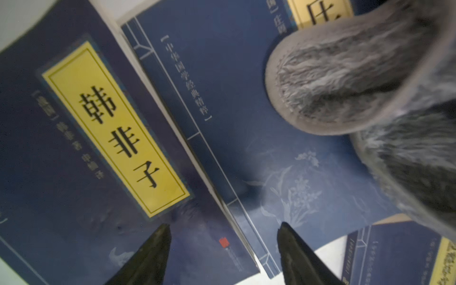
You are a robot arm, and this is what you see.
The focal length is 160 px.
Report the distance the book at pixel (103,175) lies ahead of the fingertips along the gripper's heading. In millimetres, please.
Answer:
18 mm ahead.
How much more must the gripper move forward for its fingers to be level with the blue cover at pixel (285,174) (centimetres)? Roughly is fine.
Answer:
Approximately 3 cm.
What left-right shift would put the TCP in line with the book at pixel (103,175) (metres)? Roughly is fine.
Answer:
Close to 0.08 m left.
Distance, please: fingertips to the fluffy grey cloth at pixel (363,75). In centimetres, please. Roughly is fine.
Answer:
I estimate 11 cm.
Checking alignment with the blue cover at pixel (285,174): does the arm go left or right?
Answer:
Right, no doubt.
